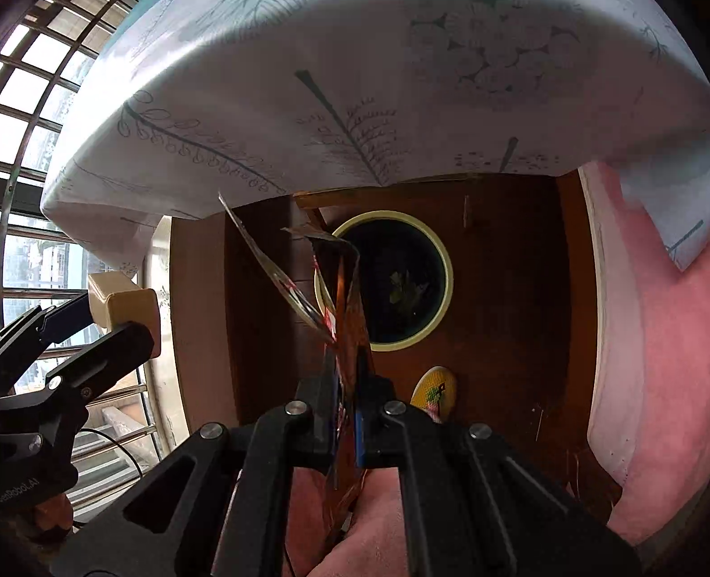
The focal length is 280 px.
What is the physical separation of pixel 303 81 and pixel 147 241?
355mm

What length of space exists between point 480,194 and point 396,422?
689 millimetres

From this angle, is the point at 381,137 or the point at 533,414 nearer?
the point at 381,137

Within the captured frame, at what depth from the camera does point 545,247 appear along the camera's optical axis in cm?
58.2

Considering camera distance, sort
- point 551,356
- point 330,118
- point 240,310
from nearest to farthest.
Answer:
point 330,118 → point 551,356 → point 240,310

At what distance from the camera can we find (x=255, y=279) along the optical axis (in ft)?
2.548

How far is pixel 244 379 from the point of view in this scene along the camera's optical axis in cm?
77.0

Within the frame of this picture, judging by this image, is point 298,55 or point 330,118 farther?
point 330,118

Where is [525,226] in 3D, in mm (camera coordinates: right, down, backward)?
(436, -154, -596)

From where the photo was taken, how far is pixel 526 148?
132 millimetres

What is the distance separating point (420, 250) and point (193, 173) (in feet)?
1.610

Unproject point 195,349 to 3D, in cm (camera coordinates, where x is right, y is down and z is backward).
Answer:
(-38.5, 15.1, -58.0)

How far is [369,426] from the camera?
75mm

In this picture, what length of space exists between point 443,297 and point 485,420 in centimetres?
43.8

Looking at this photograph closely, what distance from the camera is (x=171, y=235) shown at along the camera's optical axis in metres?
0.501

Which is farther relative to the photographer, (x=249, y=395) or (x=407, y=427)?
(x=249, y=395)

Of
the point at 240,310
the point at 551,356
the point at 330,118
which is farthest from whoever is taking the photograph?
the point at 240,310

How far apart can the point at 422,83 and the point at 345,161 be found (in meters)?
0.086

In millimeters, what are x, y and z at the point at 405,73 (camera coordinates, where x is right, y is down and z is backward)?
(21, -84, -83)

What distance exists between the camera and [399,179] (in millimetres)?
198

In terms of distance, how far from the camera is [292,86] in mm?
91

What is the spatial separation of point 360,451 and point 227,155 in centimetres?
16.8

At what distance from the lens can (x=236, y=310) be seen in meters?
0.755
